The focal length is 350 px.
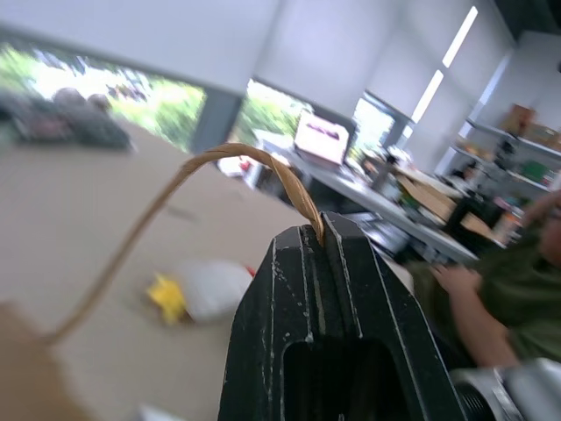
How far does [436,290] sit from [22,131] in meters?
0.936

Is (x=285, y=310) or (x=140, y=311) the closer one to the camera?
(x=285, y=310)

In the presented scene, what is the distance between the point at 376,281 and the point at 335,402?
23 mm

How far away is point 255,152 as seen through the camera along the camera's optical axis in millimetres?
89

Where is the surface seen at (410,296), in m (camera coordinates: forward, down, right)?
(0.064, 0.016, 0.024)

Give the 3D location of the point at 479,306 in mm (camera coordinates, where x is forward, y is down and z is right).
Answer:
(851, 237, 492)

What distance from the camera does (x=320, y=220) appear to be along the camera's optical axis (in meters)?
0.087

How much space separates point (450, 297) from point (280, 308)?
3.087 feet

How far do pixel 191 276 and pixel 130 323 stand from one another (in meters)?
0.068

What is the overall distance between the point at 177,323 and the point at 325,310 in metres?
0.287

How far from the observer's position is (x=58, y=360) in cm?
24.0

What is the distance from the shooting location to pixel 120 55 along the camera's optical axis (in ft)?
2.990

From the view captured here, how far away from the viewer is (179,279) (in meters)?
0.340

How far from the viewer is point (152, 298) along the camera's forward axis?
32.7cm

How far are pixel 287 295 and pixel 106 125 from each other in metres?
0.646

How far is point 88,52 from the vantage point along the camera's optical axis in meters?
0.838

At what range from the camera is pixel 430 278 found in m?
0.912

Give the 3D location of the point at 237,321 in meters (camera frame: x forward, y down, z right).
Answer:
(0.066, 0.021, -0.008)

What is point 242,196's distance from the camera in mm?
704
